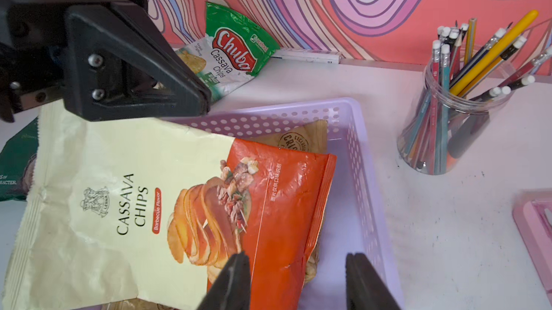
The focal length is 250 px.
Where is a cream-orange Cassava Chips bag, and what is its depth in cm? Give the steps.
Pixel: (154, 196)
Endpoints: (26, 208), (305, 265)
Size in pixels = √((305 - 26)² + (265 - 208)²) = 285 px
Physical size ≈ 27.3 cm
Distance from the camera = focal length · physical size / size in pixels = 250 · 27.3 / 285 = 23.9 cm
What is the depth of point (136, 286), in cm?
25.6
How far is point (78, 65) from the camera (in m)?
0.148
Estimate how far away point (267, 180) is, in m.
0.240
